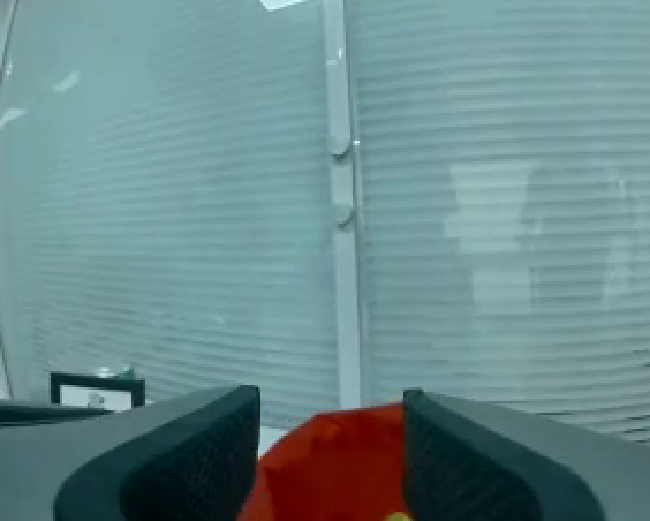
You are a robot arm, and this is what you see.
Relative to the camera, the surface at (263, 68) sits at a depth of 49.4 centimeters.
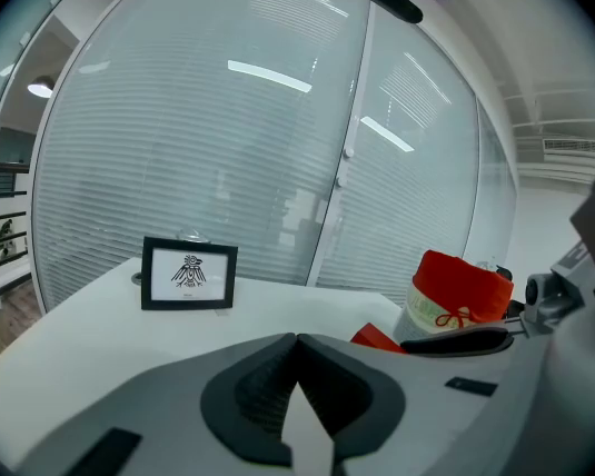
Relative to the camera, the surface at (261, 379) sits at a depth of 5.6 centimeters.
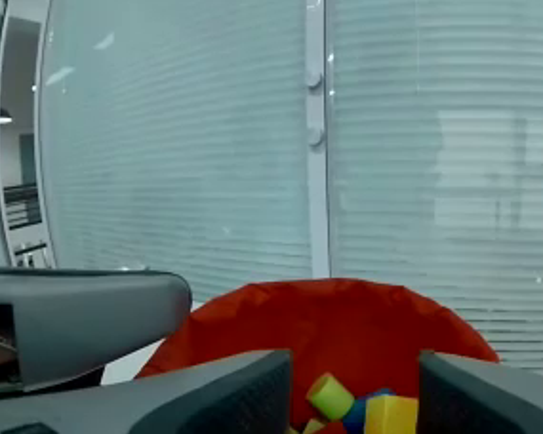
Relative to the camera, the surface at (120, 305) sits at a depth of 10.2 centimeters.
